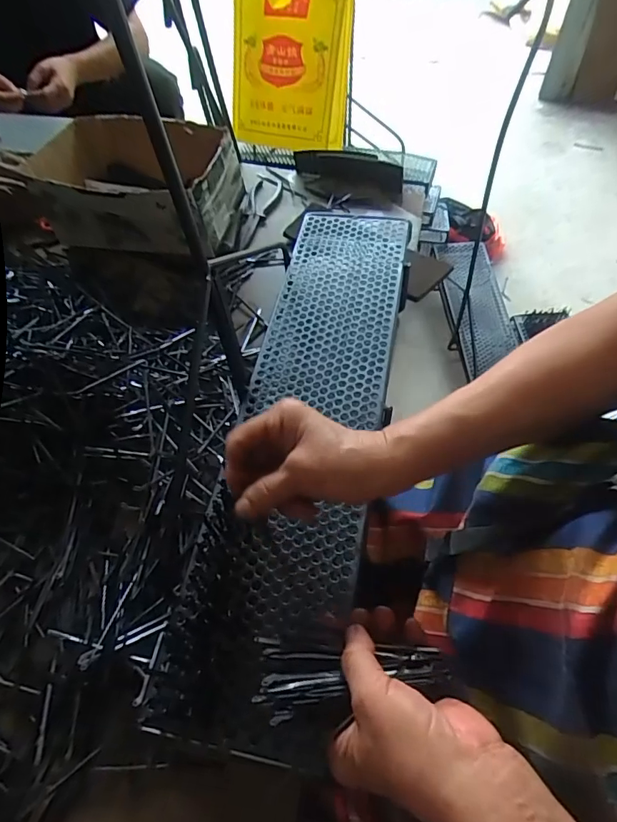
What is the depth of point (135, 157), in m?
0.696
